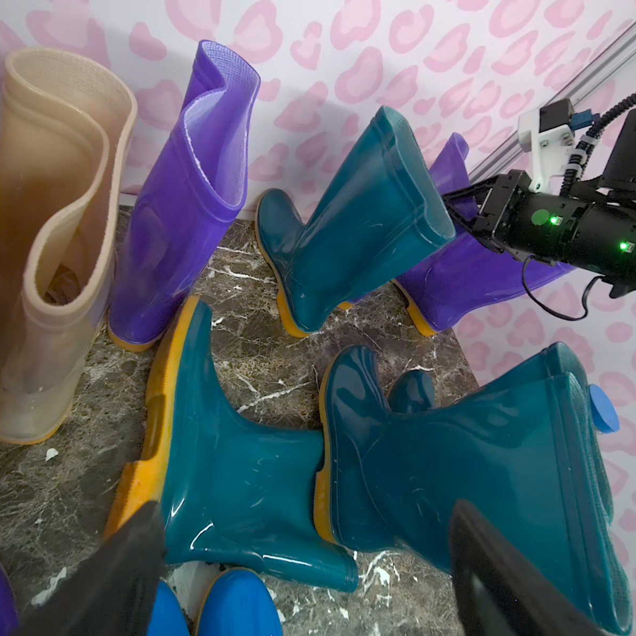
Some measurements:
How far to the left or right of where the gripper is pointing is the dark teal boot at (226, 471)? Answer in a sentence. -> Centering the tool tip on the dark teal boot at (226, 471) calls for a sideways translation of 8.1 cm left.
In the wrist cam, what up/down offset separates the end effector's pointing axis from the purple rain boot at (190, 200)? Answer in a sentence. -> Looking through the wrist camera, the vertical separation between the gripper's forward line and the purple rain boot at (190, 200) is 5.1 cm up.
How much approach distance remains between the fingertips and the purple rain boot at (190, 200)? Answer in a sentence. -> For the fingertips to be even with the purple rain boot at (190, 200), the arm must advance 15.4 cm.
What forward distance along the gripper's pointing direction separates the fingertips from the dark teal boot at (226, 471)? Answer in a sentence. -> Along the tool axis, the dark teal boot at (226, 471) sits beyond the tool tip by 19.9 cm.
